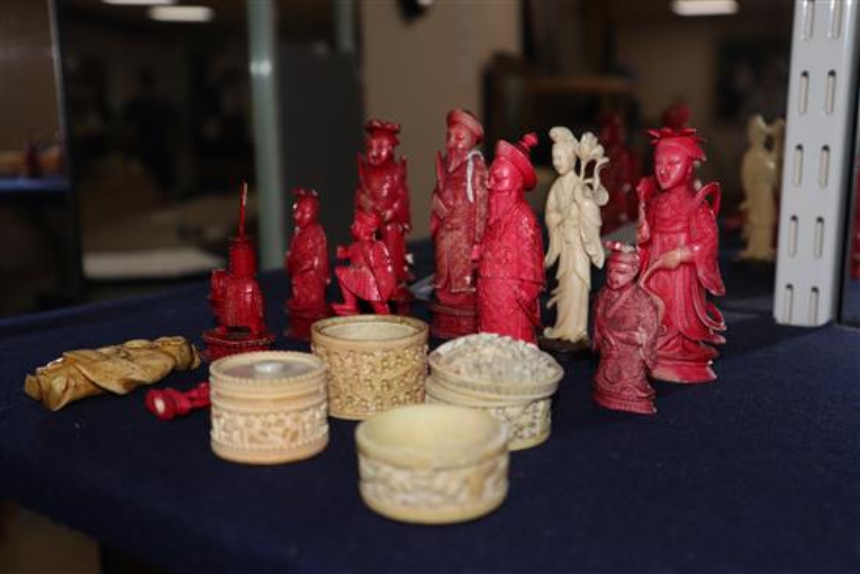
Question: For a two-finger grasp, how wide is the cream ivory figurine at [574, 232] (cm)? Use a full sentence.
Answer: The estimated width of the cream ivory figurine at [574, 232] is 2.3 cm.

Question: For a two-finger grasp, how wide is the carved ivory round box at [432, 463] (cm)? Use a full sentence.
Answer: The estimated width of the carved ivory round box at [432, 463] is 5.0 cm.

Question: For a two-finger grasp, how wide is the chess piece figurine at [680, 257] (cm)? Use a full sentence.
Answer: The estimated width of the chess piece figurine at [680, 257] is 3.1 cm.

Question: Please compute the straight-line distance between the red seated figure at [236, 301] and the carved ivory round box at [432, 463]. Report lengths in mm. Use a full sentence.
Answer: The red seated figure at [236, 301] and the carved ivory round box at [432, 463] are 181 mm apart.

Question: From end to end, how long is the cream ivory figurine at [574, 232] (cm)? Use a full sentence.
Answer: The physical length of the cream ivory figurine at [574, 232] comes to roughly 9.8 cm.

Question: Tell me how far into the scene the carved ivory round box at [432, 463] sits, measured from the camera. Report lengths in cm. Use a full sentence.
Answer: From where the picture was taken, the carved ivory round box at [432, 463] is about 43.1 cm away.

